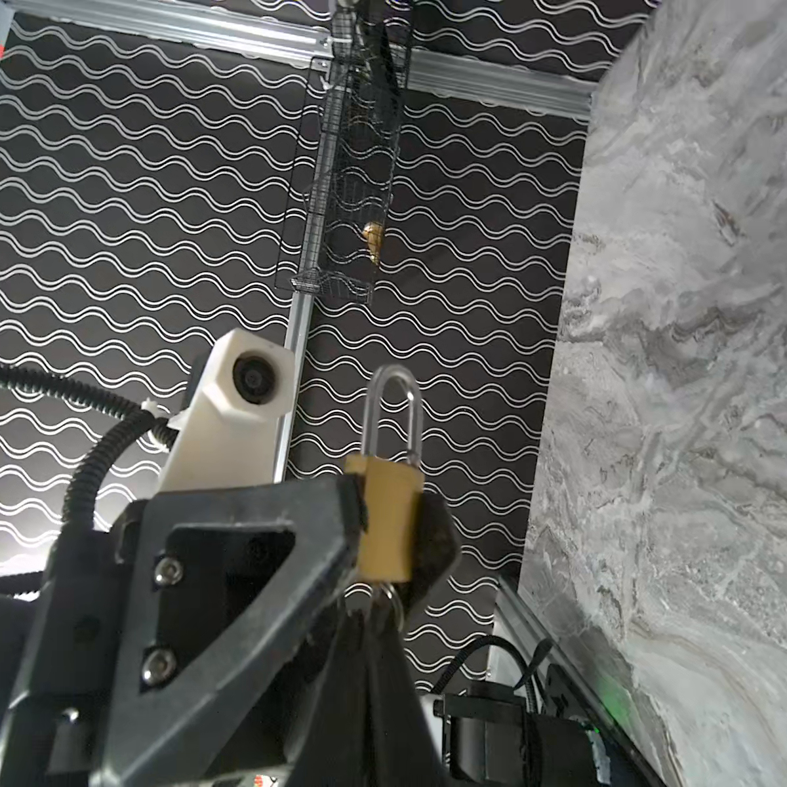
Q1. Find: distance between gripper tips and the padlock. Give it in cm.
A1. 3.1 cm.

